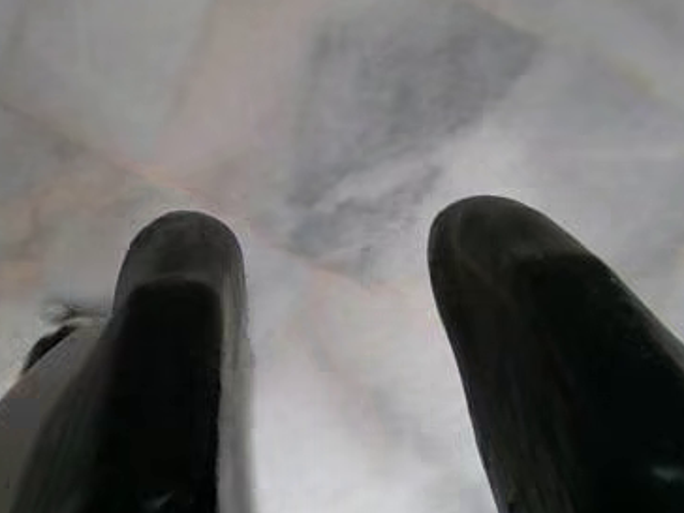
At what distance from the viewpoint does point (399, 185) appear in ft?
2.046

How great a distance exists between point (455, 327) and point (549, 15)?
59.3cm

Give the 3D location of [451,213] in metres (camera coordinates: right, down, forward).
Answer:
(0.014, -0.006, 0.099)

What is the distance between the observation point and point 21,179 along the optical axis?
0.585 meters

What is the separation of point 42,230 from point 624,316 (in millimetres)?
582

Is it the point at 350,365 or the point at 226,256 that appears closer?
the point at 226,256

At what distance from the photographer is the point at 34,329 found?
59.2 centimetres

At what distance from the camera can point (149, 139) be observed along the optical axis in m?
0.595

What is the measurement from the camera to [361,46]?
613mm

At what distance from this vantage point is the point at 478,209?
0.315 feet

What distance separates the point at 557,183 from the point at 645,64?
0.121 meters

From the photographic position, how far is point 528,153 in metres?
0.636

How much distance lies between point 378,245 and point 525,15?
221 millimetres

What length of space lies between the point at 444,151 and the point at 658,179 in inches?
7.00

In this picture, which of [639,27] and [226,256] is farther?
[639,27]

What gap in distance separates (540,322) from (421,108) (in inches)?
22.25

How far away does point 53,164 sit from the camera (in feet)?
1.925

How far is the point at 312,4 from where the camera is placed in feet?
1.989

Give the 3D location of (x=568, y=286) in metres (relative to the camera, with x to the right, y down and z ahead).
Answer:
(0.021, 0.003, 0.075)

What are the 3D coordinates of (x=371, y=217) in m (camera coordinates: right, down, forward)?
(0.022, -0.033, 0.622)

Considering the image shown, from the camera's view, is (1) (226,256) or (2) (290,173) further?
(2) (290,173)
